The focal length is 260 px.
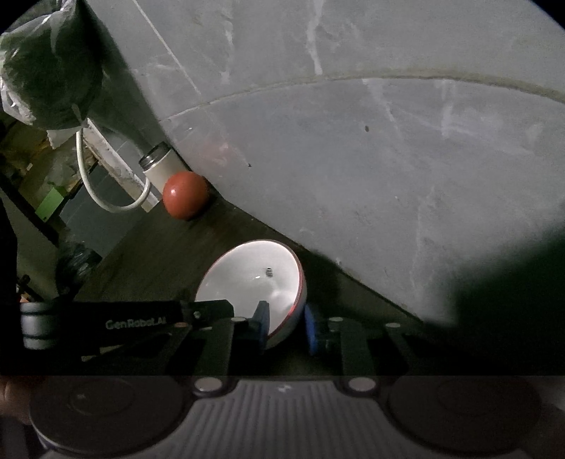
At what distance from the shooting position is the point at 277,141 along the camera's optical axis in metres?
0.12

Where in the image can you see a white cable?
[83, 171]

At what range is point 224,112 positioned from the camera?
142mm

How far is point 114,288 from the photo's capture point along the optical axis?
36.9cm

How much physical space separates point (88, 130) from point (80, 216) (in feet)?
1.63

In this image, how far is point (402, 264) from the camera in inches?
4.72

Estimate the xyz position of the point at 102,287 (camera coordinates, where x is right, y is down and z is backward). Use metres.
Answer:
(-0.340, 0.085, -0.400)

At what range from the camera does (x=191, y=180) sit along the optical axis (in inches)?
13.63

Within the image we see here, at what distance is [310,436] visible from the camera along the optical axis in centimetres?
3.8

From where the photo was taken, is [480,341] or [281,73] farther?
[480,341]

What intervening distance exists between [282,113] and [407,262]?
8.8 centimetres

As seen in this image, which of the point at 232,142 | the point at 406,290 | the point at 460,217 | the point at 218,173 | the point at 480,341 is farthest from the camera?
the point at 218,173

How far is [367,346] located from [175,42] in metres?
0.17

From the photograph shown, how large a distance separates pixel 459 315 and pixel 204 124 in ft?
0.69

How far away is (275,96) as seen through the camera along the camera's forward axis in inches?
3.72

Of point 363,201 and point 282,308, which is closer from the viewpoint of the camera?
point 363,201

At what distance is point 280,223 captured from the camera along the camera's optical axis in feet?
0.78

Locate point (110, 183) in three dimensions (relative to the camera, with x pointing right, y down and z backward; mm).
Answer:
(-712, -239, -883)
